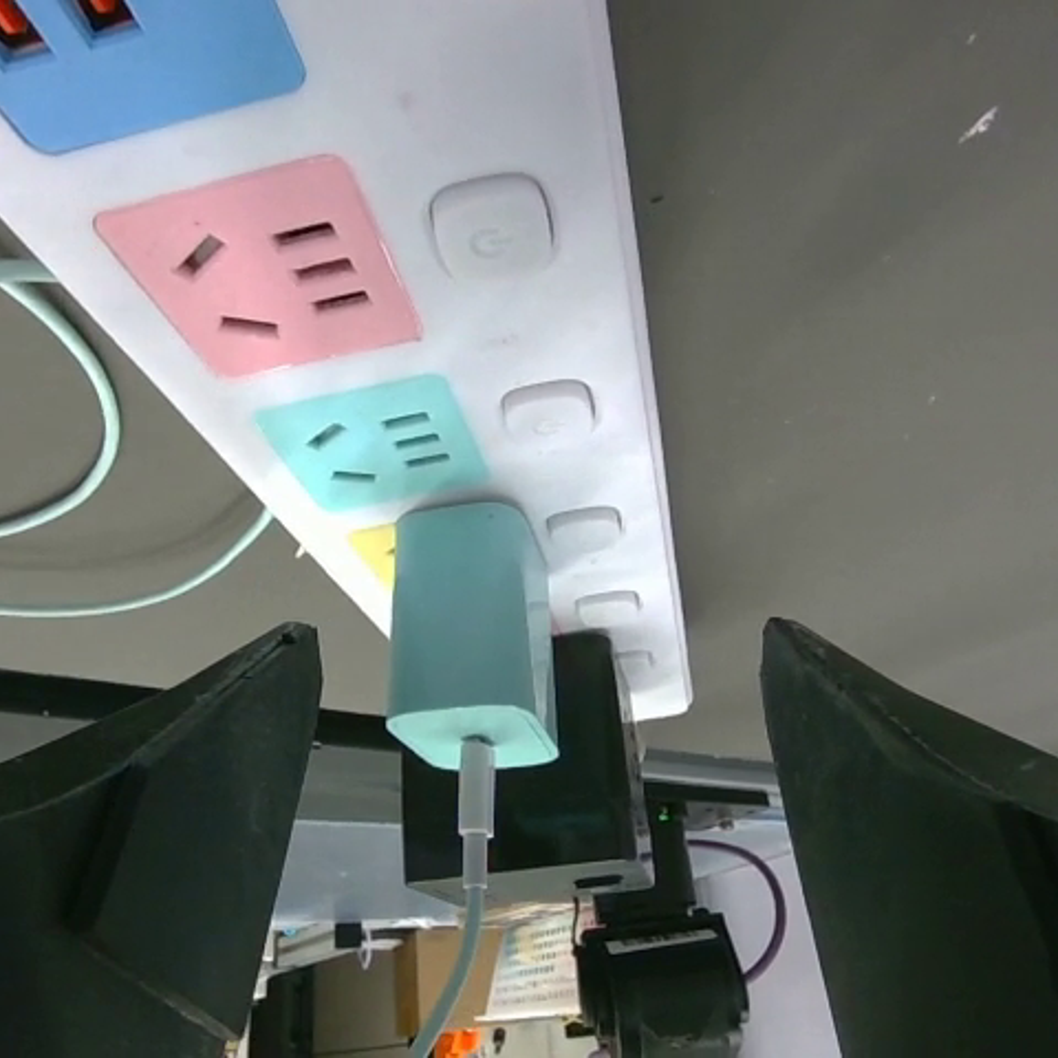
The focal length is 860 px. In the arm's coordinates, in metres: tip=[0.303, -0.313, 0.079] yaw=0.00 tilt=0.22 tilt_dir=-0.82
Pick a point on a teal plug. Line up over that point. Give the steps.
Teal plug: pixel (472, 666)
Going straight down, the gripper lands at: (511, 481)
Error right in the picture ≈ -0.012 m
Error up in the picture ≈ -0.005 m
Picture right, in the arm's axes = (cos(yaw), sin(yaw)) = (cos(0.00), sin(0.00)) = (1.000, 0.000)
Picture up, in the arm's axes = (-sin(yaw), cos(yaw)) = (0.000, 1.000)
Move = error right × picture right + error up × picture up = -0.012 × (1.000, 0.000) + (-0.005) × (0.000, 1.000) = (-0.012, -0.005) m
Target = tip + move = (0.303, -0.313) + (-0.012, -0.005) = (0.291, -0.318) m
Distance to move = √((-0.012)² + (-0.005)²) = 0.013 m
Lined up already (within 0.02 m)? 0.013 < 0.02, so yes
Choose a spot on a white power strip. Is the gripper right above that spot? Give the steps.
White power strip: pixel (435, 98)
Going straight down, the gripper lands at: (511, 481)
Error right in the picture ≈ -0.006 m
Error up in the picture ≈ 0.080 m
Picture right, in the arm's axes = (cos(yaw), sin(yaw)) = (cos(0.00), sin(0.00)) = (1.000, 0.000)
Picture up, in the arm's axes = (-sin(yaw), cos(yaw)) = (0.000, 1.000)
Move = error right × picture right + error up × picture up = -0.006 × (1.000, 0.000) + 0.080 × (0.000, 1.000) = (-0.006, 0.080) m
Target = tip + move = (0.303, -0.313) + (-0.006, 0.080) = (0.297, -0.233) m
Distance to move = √((-0.006)² + 0.080²) = 0.080 m
Lined up (within 0.02 m)? 0.080 ≥ 0.02, so no
